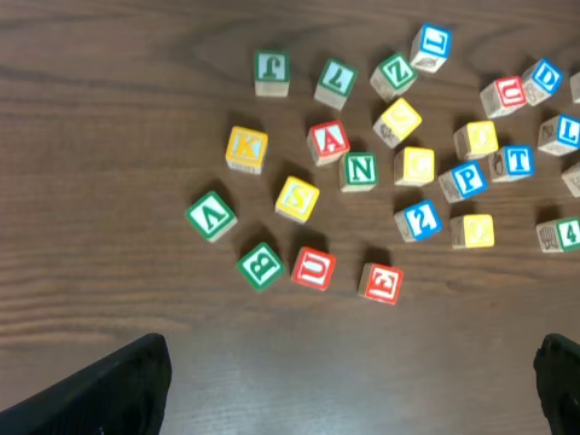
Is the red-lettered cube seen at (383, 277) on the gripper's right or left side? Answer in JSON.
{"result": "right"}
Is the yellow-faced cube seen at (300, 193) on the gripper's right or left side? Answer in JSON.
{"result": "left"}
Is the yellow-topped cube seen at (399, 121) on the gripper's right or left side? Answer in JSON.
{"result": "right"}
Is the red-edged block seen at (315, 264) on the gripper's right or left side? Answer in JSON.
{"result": "left"}
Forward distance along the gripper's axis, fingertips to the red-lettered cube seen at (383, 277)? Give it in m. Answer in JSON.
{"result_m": 0.217}
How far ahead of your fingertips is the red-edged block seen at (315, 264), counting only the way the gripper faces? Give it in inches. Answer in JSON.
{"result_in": 8.3}
